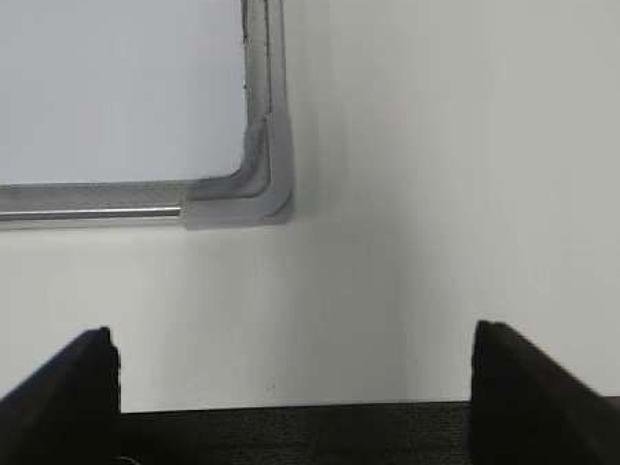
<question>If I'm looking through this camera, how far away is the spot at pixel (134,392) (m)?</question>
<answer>0.279 metres</answer>
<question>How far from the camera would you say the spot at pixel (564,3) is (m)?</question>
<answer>0.326 metres</answer>
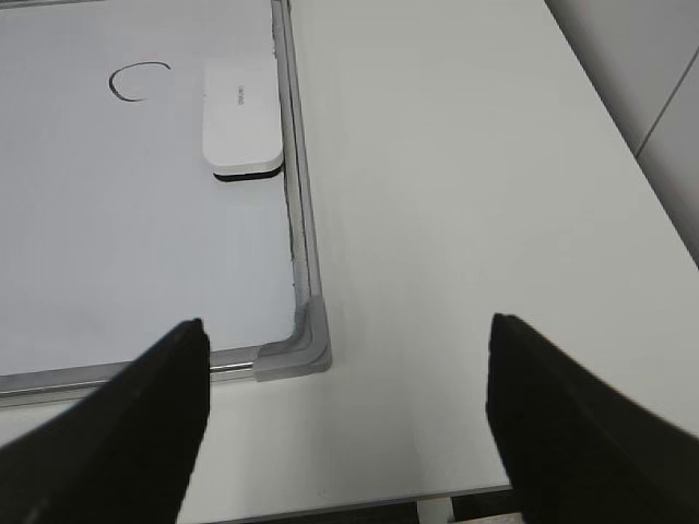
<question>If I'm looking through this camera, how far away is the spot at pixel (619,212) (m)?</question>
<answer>0.414 metres</answer>
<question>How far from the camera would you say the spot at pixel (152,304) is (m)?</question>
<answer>0.363 metres</answer>
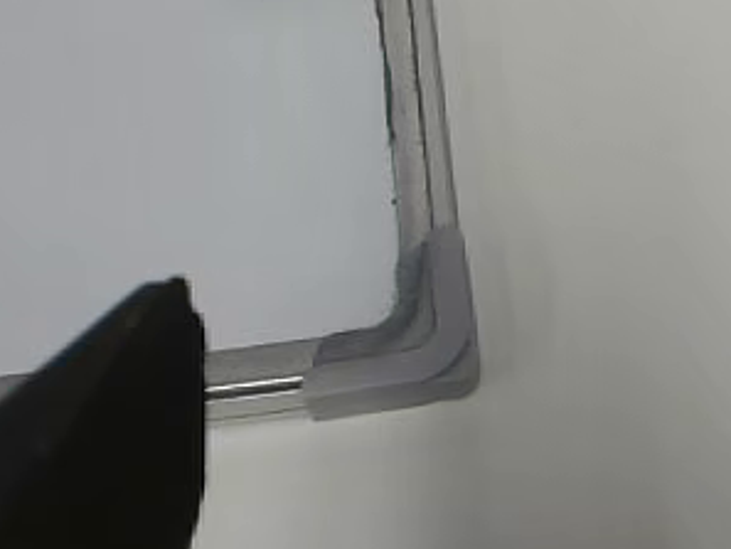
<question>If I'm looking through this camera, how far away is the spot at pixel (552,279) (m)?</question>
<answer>0.360 metres</answer>
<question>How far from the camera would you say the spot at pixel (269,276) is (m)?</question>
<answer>0.367 metres</answer>
